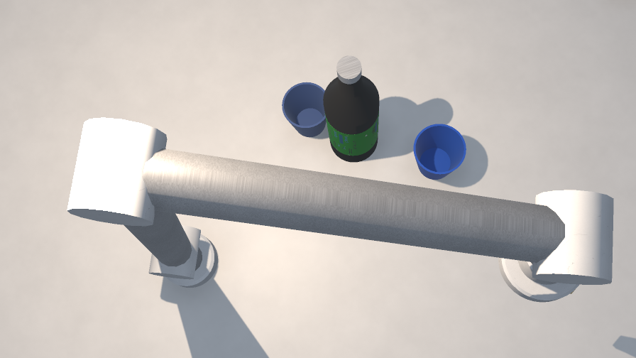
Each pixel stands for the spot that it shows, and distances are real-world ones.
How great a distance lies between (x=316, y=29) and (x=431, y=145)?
0.904 feet

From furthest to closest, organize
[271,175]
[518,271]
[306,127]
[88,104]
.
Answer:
[88,104] → [306,127] → [518,271] → [271,175]

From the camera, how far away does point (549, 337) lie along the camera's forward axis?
1.089 m

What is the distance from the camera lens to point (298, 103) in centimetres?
116.6

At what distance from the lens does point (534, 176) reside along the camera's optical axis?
45.15 inches

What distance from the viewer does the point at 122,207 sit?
53.7cm

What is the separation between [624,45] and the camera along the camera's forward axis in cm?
118.7

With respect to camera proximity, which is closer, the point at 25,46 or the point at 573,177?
the point at 573,177

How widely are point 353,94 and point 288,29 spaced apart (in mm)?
341

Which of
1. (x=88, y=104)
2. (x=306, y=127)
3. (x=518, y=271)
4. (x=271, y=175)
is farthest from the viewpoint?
(x=88, y=104)

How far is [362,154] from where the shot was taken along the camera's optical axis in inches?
44.67

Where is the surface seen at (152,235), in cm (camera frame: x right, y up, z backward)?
(-16.3, -5.6, -73.3)

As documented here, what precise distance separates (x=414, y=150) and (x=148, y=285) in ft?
1.501

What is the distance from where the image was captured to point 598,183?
1.138m

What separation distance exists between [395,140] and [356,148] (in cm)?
10.7

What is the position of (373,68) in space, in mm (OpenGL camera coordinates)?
(91, 180, -1206)

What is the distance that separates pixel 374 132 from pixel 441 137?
119mm

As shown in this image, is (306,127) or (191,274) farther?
(306,127)

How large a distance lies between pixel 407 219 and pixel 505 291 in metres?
0.585

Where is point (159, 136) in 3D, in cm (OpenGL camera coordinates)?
(-12.1, 3.3, -56.6)

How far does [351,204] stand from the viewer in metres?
0.574

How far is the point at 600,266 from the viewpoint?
1.948ft
